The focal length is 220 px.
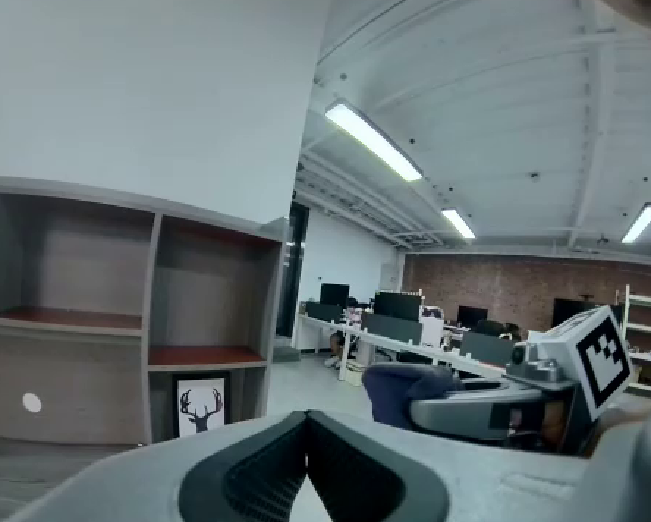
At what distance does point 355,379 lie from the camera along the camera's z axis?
2707 millimetres

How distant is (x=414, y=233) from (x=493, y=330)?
9.366 feet

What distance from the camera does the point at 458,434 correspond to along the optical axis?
0.122 m

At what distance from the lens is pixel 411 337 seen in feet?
7.437

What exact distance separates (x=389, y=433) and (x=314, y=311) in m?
3.577

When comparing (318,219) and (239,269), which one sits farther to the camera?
(318,219)

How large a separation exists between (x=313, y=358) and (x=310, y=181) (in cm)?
299.7

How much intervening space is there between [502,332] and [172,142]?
10.070 feet

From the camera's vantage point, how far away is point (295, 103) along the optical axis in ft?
2.307

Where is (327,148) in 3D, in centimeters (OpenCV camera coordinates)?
(3.7, -137.2, 264.5)

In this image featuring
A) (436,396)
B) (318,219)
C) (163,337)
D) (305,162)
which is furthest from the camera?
(318,219)

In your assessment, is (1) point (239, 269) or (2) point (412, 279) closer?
(1) point (239, 269)

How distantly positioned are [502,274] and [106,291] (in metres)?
5.801

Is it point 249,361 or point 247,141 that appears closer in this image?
point 249,361

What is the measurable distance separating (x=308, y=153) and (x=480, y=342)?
2.709 m

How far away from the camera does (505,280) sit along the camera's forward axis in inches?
162.76

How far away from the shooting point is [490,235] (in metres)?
4.265

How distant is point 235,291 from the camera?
54.4 centimetres

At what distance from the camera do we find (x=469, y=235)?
12.187 feet

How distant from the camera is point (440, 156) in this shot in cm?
245.2

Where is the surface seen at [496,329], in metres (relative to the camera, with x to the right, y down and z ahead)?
(1.995, 0.708, 2.152)

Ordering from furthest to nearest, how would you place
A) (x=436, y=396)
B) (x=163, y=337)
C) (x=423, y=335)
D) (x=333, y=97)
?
(x=423, y=335), (x=333, y=97), (x=163, y=337), (x=436, y=396)

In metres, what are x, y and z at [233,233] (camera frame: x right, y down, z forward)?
(-0.190, -0.061, 0.446)
